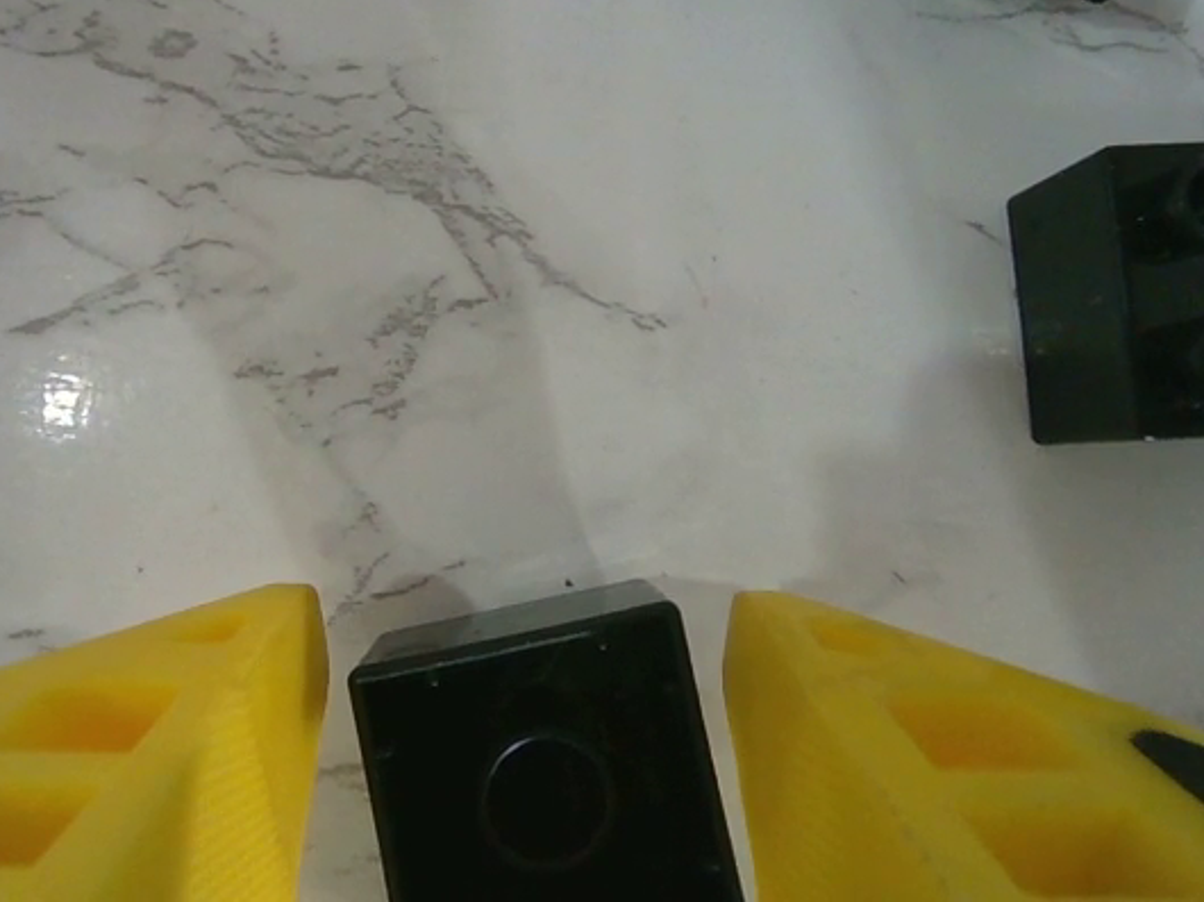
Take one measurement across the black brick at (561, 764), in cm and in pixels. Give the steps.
Physical size ≈ 3.2 cm
Edges: (370, 801), (705, 737)
Size in pixels = sqrt((705 - 370)^2 + (801 - 737)^2) = 341 px
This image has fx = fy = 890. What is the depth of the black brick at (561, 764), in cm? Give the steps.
Depth = focal length * physical size / size in pixels = 890 * 3.2 / 341 = 8.4 cm
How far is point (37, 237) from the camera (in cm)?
11.1
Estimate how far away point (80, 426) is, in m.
0.108
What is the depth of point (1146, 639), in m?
0.106
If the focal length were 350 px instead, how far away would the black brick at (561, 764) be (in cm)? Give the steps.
Depth = focal length * physical size / size in pixels = 350 * 3.2 / 341 = 3.3 cm
